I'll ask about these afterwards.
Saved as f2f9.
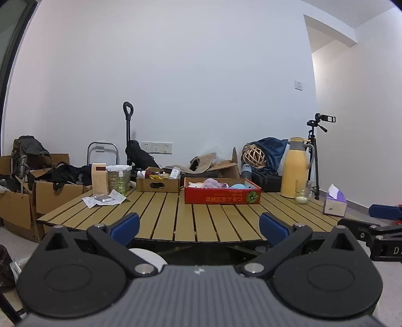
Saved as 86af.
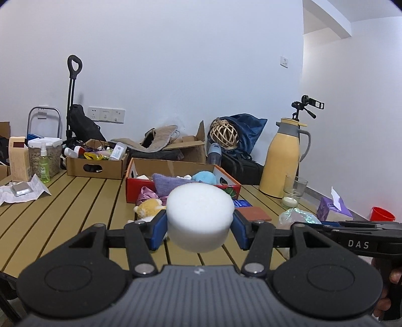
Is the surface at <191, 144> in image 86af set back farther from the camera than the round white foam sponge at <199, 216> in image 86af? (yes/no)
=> Yes.
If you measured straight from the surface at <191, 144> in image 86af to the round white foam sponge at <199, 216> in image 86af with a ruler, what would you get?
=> Approx. 0.71 m.
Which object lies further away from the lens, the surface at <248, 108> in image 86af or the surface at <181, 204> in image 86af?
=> The surface at <248, 108> in image 86af.
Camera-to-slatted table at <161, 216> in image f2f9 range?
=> Approx. 0.60 m.
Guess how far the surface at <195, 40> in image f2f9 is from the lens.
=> Approx. 1.40 m.
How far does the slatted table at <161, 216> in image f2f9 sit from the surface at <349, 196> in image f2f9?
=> Approx. 2.46 m.
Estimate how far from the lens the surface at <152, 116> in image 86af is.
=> Approx. 1.15 m.
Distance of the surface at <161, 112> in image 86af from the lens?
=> Approx. 1.17 m.
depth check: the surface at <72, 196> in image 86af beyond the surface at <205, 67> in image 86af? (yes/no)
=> No.
